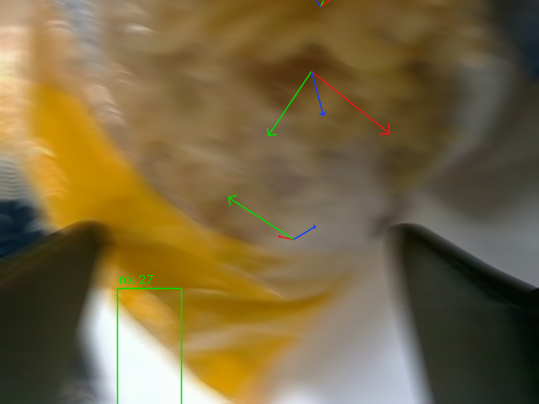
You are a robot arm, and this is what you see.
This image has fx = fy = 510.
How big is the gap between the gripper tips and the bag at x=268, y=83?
Around 6.4 centimetres to the bag at x=268, y=83.
